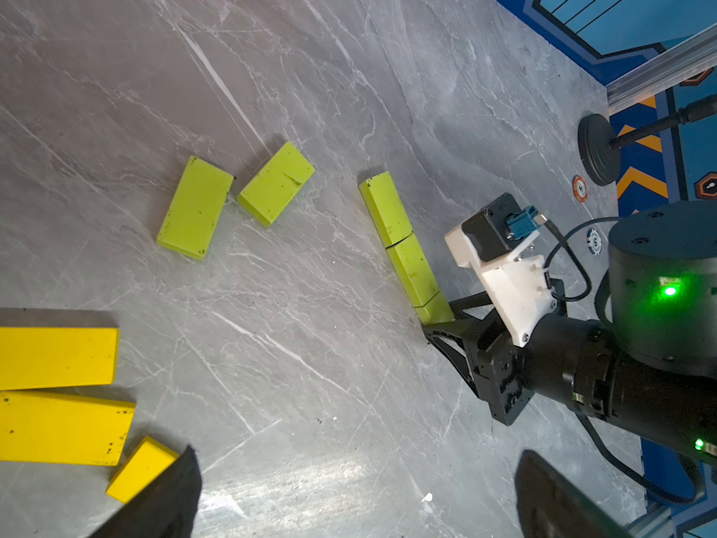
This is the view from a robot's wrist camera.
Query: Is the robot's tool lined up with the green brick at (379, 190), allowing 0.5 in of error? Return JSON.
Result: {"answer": false}
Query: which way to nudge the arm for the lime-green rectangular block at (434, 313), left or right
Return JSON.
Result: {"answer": "right"}
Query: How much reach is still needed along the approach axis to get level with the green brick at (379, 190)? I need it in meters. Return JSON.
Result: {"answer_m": 0.239}
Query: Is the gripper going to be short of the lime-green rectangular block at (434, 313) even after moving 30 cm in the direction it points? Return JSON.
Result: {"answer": false}
